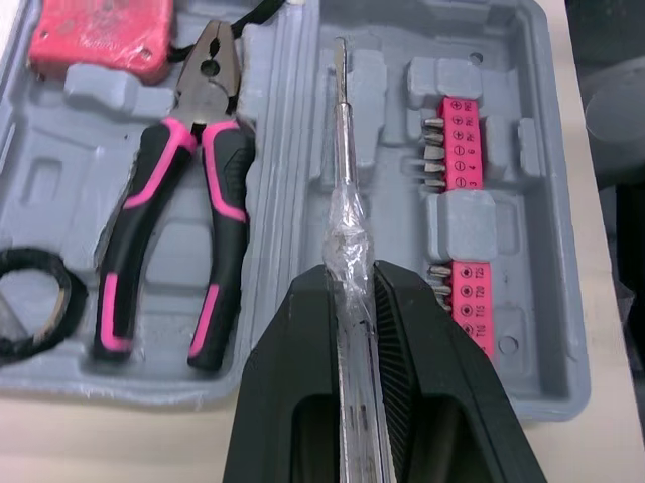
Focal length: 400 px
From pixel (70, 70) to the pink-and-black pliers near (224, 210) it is 9.9cm.
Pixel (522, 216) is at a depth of 17.8cm.
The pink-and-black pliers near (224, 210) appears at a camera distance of 15.9cm.
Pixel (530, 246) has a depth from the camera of 17.4cm.
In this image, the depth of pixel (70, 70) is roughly 17.5cm.
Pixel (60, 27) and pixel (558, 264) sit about 24.0cm from each other.
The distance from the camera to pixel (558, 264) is 15.9cm.
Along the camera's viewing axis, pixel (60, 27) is 17.7cm out.
